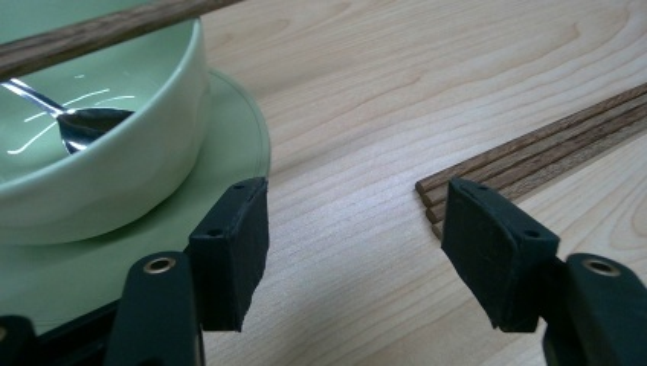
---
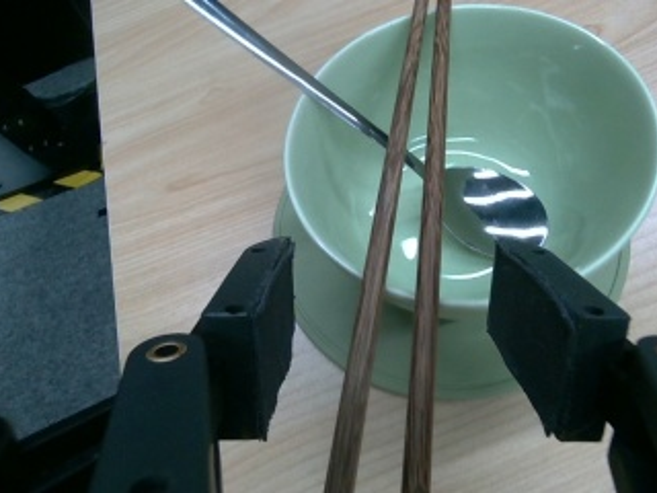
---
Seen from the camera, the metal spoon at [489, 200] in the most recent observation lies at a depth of 17.2 centimeters.
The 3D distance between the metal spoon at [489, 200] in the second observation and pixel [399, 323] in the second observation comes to 6.3 centimeters.
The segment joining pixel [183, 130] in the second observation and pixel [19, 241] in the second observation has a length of 108.7 centimeters.
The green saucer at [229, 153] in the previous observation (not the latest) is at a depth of 16.8 centimeters.
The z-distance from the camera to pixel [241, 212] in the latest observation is 23.6 centimeters.
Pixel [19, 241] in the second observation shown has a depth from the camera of 112.5 centimeters.
